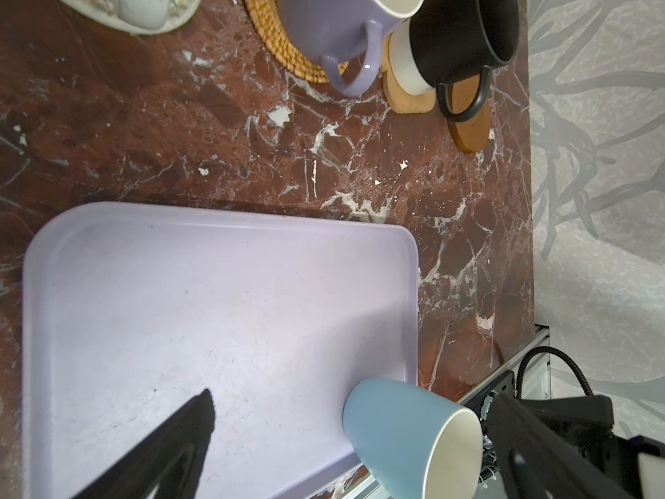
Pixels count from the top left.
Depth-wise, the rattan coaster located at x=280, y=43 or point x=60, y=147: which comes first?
point x=60, y=147

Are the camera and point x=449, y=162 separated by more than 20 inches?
No.

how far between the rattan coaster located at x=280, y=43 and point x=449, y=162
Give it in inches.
10.3

